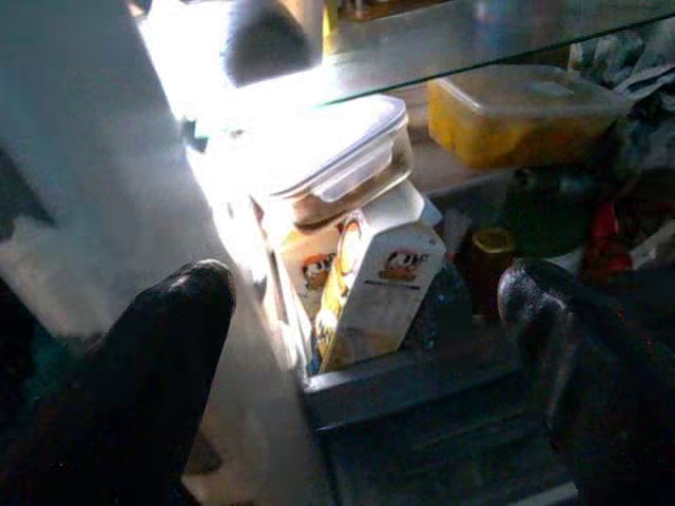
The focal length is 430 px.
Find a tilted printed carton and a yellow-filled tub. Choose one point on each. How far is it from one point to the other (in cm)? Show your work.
Tilted printed carton: at (374, 278), depth ≈ 36.2 cm
Yellow-filled tub: at (517, 111), depth ≈ 35.1 cm
Offset across the image ≈ 17.9 cm
Depth offset = 36.2 − 35.1 = 1.1 cm
Distance = √(offset across the image² + depth offset²) = √(17.9² + 1.1²) = 17.9 cm
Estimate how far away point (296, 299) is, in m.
0.457
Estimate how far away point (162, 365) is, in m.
0.068
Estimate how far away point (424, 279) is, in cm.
37.3
